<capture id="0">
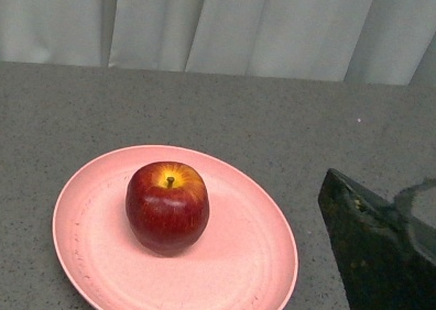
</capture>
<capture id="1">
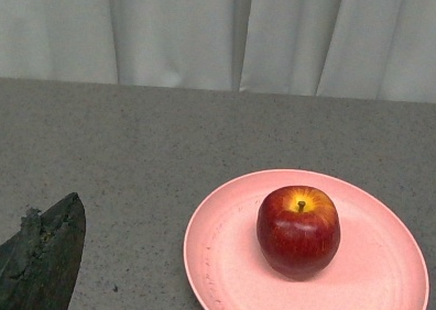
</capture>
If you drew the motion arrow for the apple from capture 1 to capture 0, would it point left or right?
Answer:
left
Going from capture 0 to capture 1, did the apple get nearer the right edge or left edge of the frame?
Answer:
right edge
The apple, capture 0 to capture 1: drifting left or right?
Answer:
right
